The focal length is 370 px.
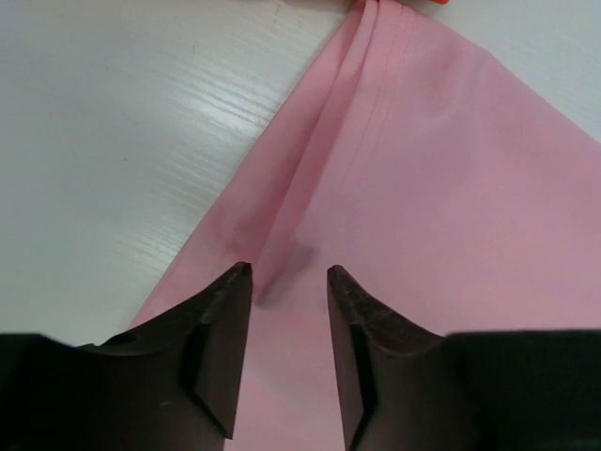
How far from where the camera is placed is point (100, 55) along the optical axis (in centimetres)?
16.6

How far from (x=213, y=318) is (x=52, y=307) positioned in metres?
0.149

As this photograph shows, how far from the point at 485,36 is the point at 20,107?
0.221 m

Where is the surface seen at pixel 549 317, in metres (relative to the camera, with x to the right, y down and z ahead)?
(0.138, 0.048, 0.203)

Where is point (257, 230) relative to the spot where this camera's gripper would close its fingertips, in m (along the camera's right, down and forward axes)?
(-0.017, -0.016, 0.036)

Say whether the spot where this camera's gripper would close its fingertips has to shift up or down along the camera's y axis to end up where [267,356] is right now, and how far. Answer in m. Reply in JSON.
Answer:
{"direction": "down", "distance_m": 0.052}

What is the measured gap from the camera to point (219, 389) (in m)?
0.093

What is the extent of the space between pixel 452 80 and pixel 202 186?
13.1 centimetres

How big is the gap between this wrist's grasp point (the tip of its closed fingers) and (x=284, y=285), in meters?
0.044

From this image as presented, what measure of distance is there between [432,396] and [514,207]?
0.596 feet

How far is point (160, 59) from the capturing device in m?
0.167

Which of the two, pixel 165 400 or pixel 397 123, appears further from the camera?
pixel 397 123

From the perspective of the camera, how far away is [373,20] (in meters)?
0.168

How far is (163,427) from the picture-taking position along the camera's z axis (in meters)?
0.064

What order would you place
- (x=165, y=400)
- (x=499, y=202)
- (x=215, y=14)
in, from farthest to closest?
(x=499, y=202), (x=215, y=14), (x=165, y=400)

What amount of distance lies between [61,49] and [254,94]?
0.290 feet

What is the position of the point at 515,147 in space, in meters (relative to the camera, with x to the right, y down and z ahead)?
(0.107, -0.042, 0.184)

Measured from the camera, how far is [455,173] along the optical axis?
0.185 m

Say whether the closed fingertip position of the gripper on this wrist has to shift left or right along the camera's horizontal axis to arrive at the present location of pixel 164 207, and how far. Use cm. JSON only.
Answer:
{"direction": "left", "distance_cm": 6.3}

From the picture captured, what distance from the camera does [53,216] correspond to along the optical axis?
0.591 ft

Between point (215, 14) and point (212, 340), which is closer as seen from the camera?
point (212, 340)

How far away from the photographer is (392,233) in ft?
0.622

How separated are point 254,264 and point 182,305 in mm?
90

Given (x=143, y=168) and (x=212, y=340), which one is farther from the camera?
(x=143, y=168)

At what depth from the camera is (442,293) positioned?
19.6 cm

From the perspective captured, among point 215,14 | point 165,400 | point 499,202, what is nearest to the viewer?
point 165,400

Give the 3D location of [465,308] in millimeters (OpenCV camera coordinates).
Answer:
(88, 42, 199)
